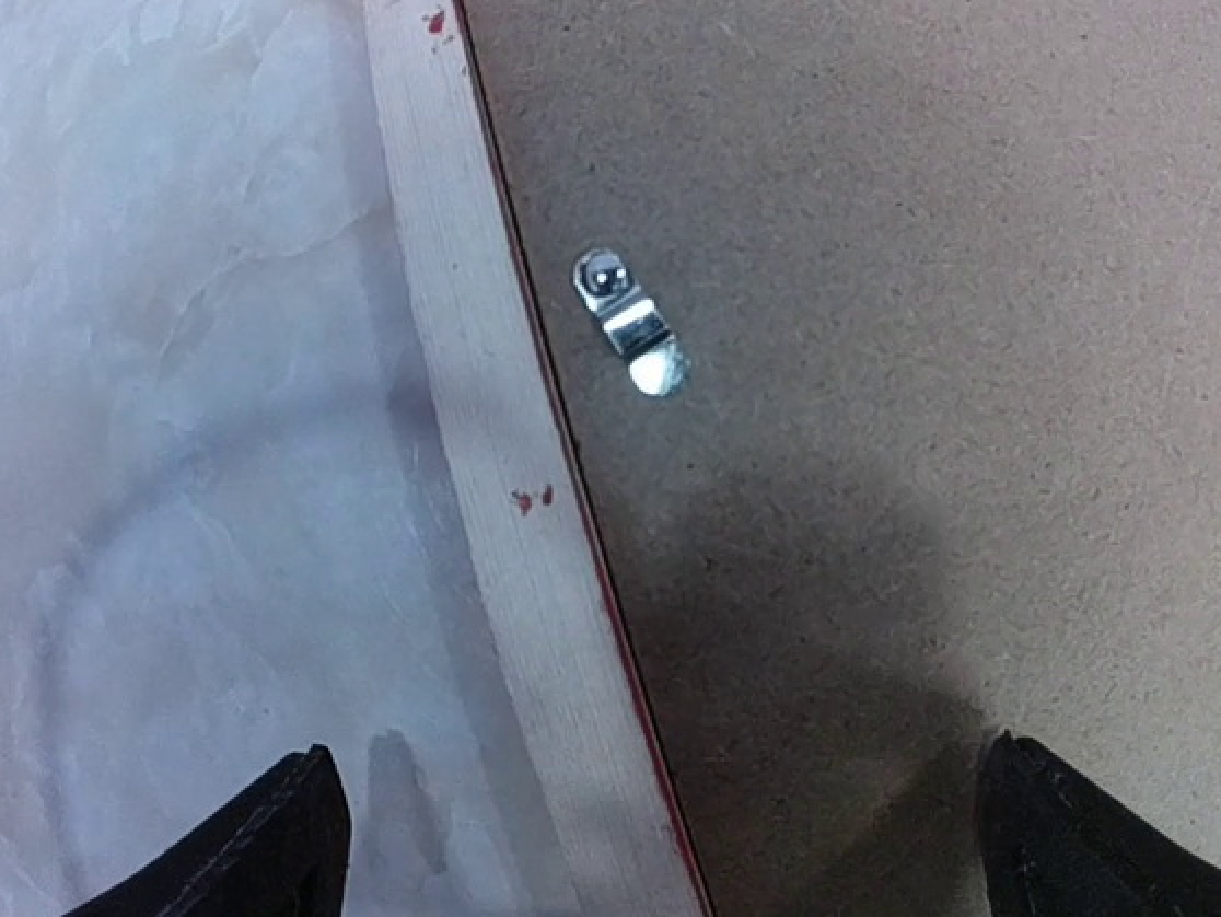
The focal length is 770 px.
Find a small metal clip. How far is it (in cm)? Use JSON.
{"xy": [626, 311], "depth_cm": 10.7}
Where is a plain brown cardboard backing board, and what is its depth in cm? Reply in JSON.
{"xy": [970, 176], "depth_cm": 10.7}
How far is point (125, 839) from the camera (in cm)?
11.3
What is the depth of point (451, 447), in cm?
9.8
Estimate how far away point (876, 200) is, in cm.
10.8
